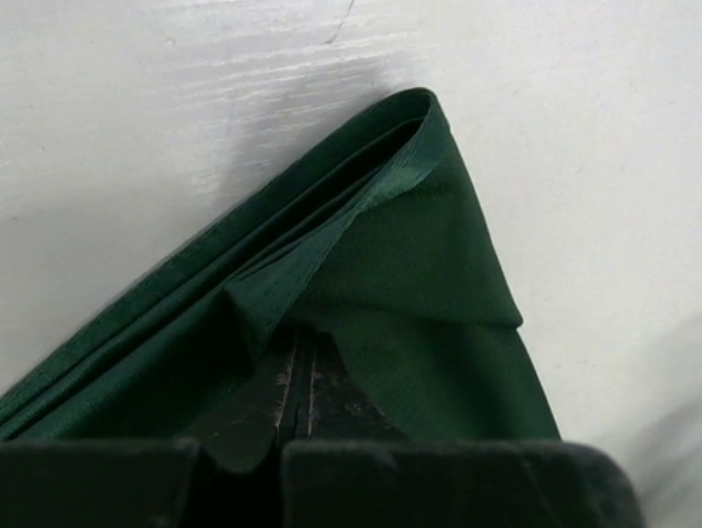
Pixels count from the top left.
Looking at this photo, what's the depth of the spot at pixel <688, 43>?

18.5 centimetres

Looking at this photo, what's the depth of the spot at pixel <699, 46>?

18.8 centimetres

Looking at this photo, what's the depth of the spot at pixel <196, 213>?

13.2 centimetres

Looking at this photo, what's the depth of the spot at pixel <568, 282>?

20.6 centimetres

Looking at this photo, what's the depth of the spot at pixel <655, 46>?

17.9 centimetres

